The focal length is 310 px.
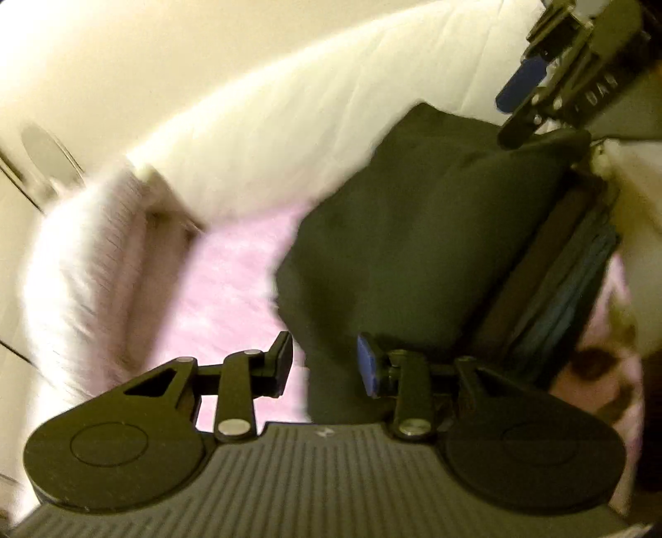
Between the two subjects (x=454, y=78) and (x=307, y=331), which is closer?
(x=307, y=331)

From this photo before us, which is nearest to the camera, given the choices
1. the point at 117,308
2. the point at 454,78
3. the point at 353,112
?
the point at 454,78

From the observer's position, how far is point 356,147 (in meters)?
0.475

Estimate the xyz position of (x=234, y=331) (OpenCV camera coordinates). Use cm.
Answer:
(-18.0, 10.7, 56.9)

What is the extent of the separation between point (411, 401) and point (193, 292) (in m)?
0.704

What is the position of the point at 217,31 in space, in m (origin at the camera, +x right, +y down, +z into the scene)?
(-0.232, -0.512, 0.464)

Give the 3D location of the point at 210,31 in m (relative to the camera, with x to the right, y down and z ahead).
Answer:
(-0.248, -0.517, 0.463)

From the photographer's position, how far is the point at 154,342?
636 millimetres

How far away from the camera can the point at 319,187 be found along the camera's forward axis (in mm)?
554

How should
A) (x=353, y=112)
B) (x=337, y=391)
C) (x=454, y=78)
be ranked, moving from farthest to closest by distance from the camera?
1. (x=353, y=112)
2. (x=454, y=78)
3. (x=337, y=391)

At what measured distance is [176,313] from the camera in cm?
67.7

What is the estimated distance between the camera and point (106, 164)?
866 millimetres

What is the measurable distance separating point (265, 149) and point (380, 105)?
0.231 meters

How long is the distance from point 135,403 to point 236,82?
25.52 inches

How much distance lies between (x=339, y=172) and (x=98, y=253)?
1.673 ft

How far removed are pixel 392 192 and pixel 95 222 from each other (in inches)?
23.91

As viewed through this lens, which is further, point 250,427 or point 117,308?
point 117,308

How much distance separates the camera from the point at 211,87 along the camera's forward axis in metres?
0.590

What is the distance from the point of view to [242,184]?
0.609 metres

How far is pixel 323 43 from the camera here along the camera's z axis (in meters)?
0.430

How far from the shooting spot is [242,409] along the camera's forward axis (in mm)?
69

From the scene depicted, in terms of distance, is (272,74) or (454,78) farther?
(272,74)

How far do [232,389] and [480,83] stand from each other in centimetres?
48.5
